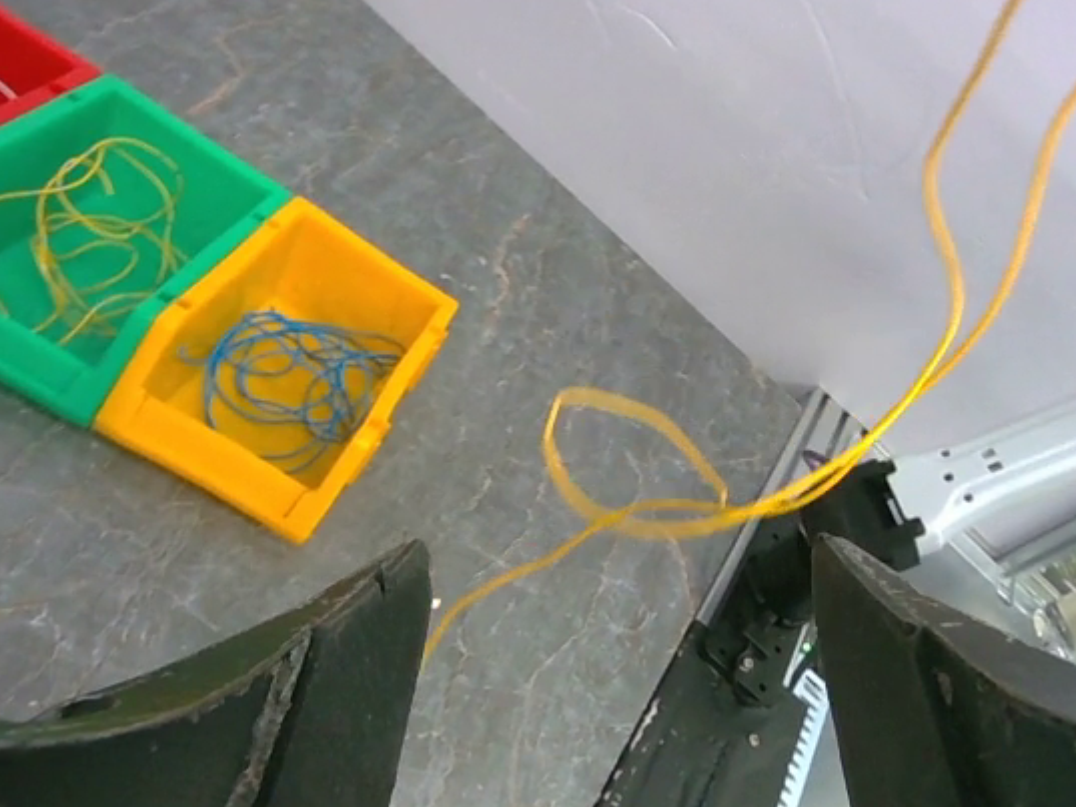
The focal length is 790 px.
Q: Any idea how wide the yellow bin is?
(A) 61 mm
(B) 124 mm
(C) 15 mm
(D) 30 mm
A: B
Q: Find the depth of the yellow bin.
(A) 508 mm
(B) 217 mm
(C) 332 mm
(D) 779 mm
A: A
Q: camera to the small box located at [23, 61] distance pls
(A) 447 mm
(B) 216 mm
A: A
